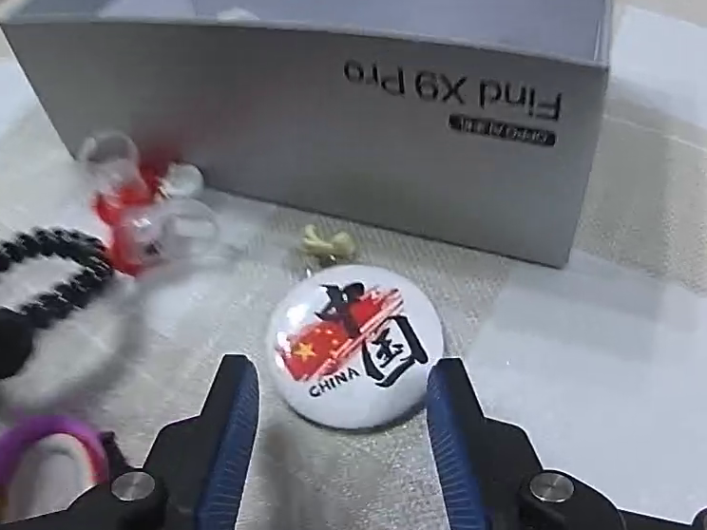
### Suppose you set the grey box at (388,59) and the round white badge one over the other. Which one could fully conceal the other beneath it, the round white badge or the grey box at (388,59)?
The grey box.

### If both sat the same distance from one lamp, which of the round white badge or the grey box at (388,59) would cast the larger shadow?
The grey box.

